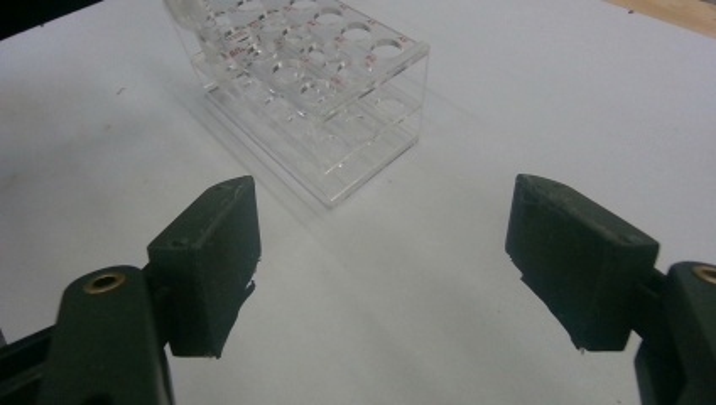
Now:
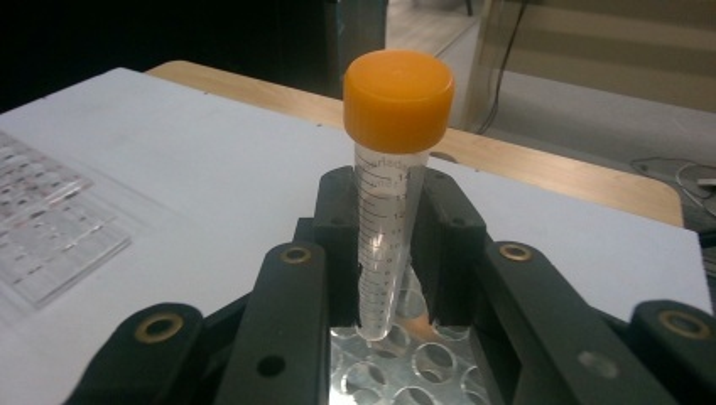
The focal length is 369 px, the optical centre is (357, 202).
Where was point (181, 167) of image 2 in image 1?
[449, 49]
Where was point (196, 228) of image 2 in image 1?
[499, 138]
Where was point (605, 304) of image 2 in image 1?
out of view
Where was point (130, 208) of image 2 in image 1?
[400, 94]
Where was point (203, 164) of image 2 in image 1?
[478, 48]
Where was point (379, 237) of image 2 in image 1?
moved
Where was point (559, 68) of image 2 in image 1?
out of view
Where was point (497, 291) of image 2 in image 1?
on the gripper
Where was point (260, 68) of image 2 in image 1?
out of view
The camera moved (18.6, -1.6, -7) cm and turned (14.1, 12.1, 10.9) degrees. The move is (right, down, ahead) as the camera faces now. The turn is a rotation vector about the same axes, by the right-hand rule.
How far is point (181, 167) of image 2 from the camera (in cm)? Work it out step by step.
Match in image 1: (449, 49)
Lens distortion: small
Corrected for the turn = (449, 49) rotated by (-14.1, -12.1, -10.9) degrees = (346, 143)
Disparity in x = 346 - 181 = 165 px
Pixels from centre = 346 - 357 = -11 px
Depth = (focal length * move right - pixels from centre * move ahead) / disparity = (369 * 18.6 - (-11) * (-7)) / 165 = (6863.4 - 77) / 165 = 6786.4 / 165 = 41.1 cm
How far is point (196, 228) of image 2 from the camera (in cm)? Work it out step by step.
Match in image 1: (499, 138)
Lens distortion: small
Corrected for the turn = (499, 138) rotated by (-14.1, -12.1, -10.9) degrees = (408, 213)
Disparity in x = 408 - 196 = 212 px
Pixels from centre = 408 - 357 = 51 px
Depth = (focal length * move right - pixels from centre * move ahead) / disparity = (369 * 18.6 - 51 * (-7)) / 212 = (6863.4 - (-357)) / 212 = 7220.4 / 212 = 34.1 cm
